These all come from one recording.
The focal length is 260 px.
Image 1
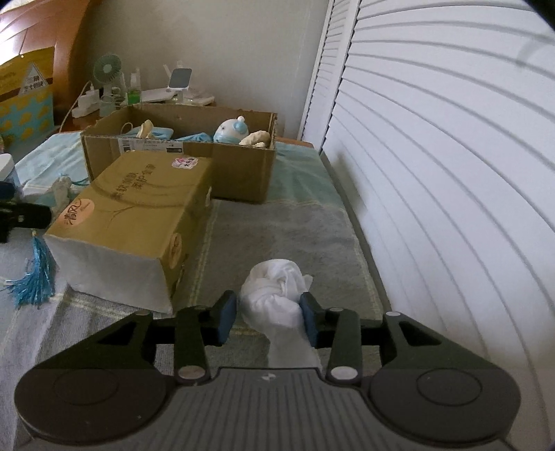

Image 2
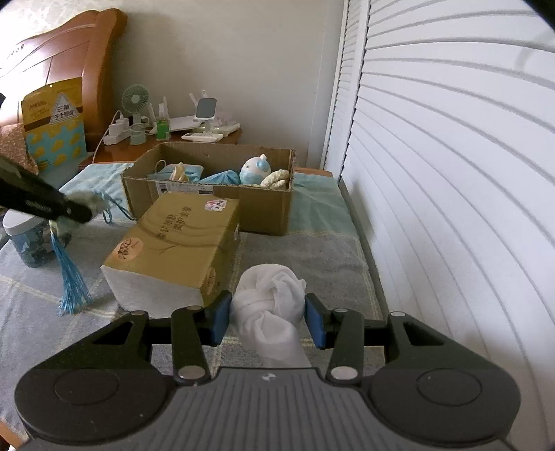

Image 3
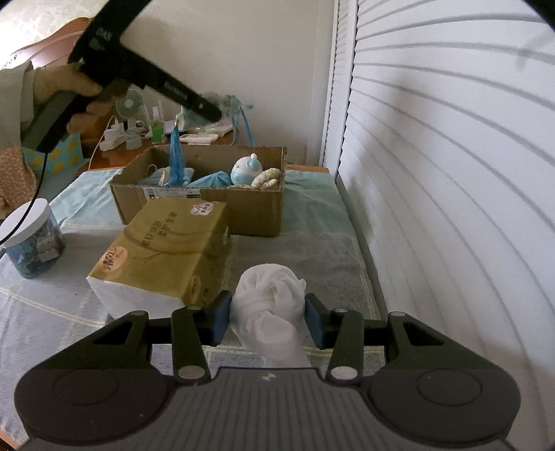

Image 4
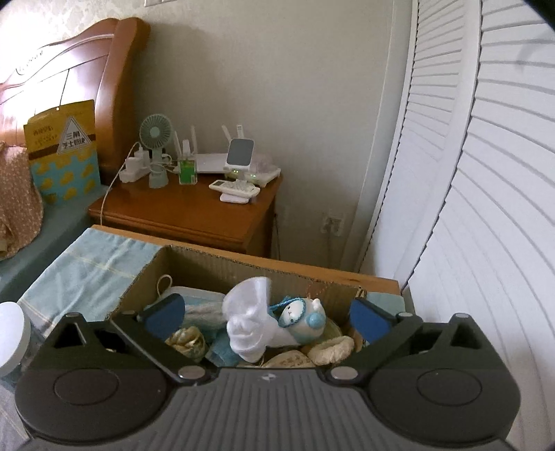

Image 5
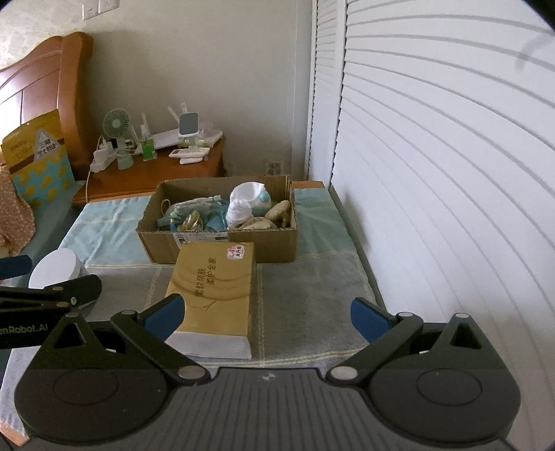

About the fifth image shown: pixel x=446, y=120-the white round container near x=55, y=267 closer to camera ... pixel x=446, y=120
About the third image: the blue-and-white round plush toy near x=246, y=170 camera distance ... 348 millimetres
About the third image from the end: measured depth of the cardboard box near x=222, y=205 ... 262 millimetres
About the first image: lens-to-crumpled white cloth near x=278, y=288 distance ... 132 millimetres
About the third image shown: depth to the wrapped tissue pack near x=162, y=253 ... 200 millimetres
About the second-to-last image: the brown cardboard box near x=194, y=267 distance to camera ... 287 millimetres
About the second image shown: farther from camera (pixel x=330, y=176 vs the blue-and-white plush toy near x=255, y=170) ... pixel x=330, y=176
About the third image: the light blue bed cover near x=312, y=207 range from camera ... 361 millimetres
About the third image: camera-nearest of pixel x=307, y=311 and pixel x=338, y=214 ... pixel x=307, y=311
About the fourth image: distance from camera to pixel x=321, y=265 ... 1023 millimetres
